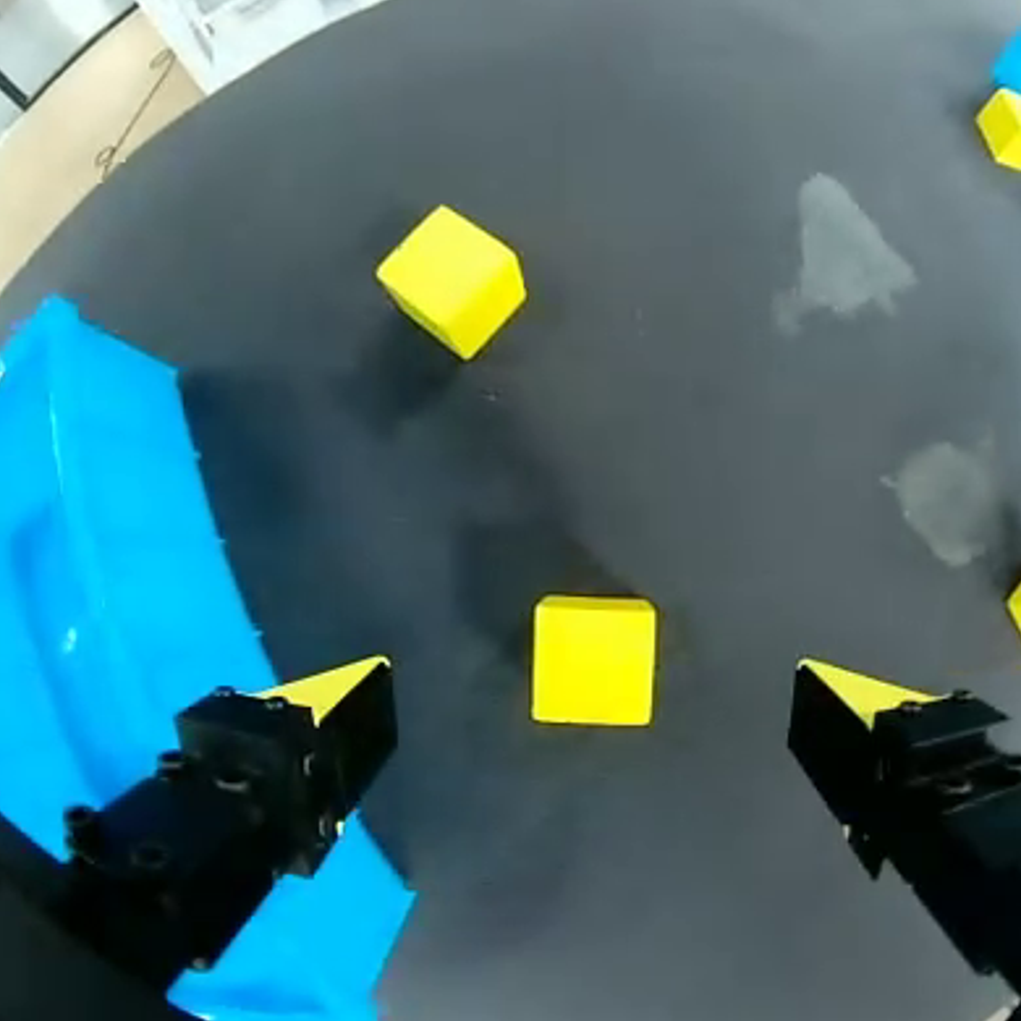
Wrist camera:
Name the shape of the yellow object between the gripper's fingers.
A cube
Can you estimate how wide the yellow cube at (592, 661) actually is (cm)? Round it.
It measures about 3 cm.
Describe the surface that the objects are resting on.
A dark gray surface with a curved-looking edge and pale patches
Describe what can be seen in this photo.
A black gripper with two yellow-edged fingers is open around a yellow cube on a dark gray surface. Another yellow cube lies farther away, with more yellow pieces partly visible at the right edge. A large, shiny blue object is on the left, and two pale patches mark the surface on the right.
